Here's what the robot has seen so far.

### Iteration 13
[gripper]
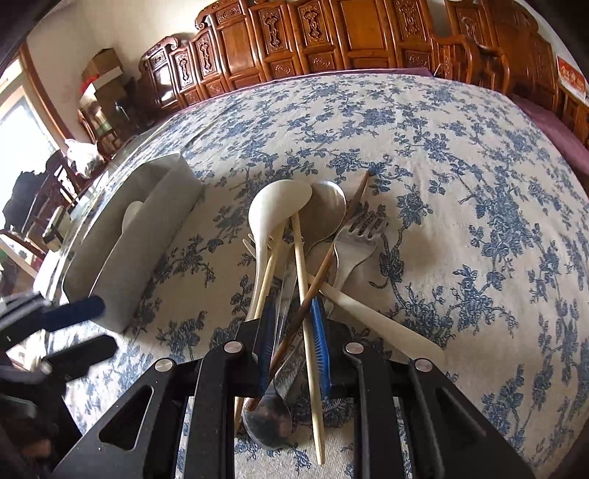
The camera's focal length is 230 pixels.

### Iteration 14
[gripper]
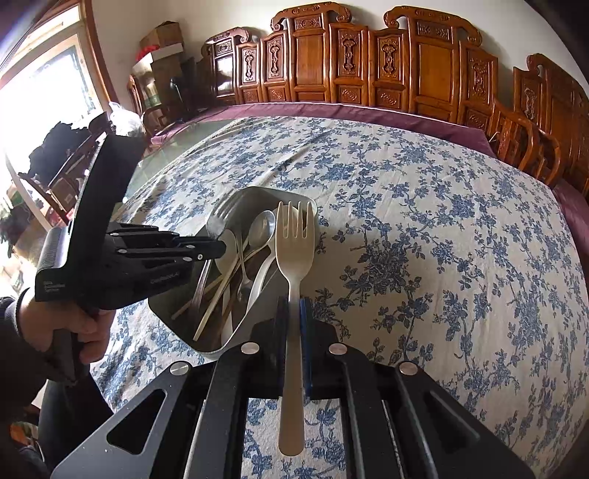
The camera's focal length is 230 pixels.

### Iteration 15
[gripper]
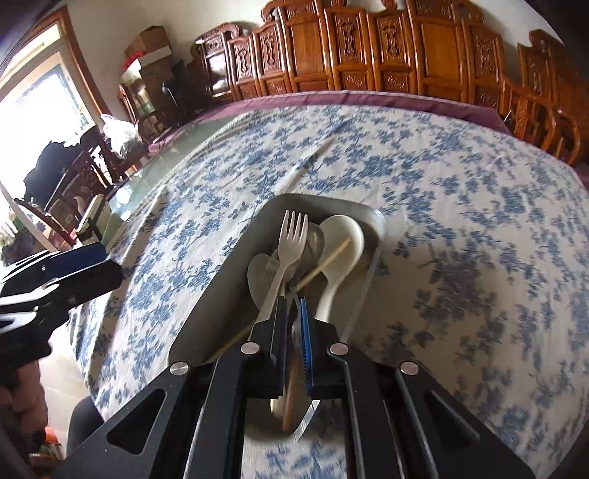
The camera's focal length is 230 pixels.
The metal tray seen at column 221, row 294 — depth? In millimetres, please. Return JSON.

{"value_mm": 198}

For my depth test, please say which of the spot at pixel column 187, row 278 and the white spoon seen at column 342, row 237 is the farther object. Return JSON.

{"value": "spot at pixel column 187, row 278"}

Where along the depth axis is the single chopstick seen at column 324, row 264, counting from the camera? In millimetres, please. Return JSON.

{"value_mm": 210}

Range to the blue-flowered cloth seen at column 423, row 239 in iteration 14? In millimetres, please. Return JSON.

{"value_mm": 268}

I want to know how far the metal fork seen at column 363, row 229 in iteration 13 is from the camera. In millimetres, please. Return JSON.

{"value_mm": 154}

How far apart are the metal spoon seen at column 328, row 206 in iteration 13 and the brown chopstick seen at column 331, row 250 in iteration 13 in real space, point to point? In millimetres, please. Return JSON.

{"value_mm": 40}

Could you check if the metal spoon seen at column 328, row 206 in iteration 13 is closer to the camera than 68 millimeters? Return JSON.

{"value": false}

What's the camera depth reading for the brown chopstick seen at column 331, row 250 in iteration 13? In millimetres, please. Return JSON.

{"value_mm": 144}

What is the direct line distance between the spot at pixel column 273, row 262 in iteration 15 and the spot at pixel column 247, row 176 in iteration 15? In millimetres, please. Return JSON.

{"value_mm": 216}

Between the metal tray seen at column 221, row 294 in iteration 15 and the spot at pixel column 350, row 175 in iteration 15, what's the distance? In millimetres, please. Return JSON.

{"value_mm": 241}

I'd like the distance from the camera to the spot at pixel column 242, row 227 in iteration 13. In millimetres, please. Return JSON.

{"value_mm": 199}

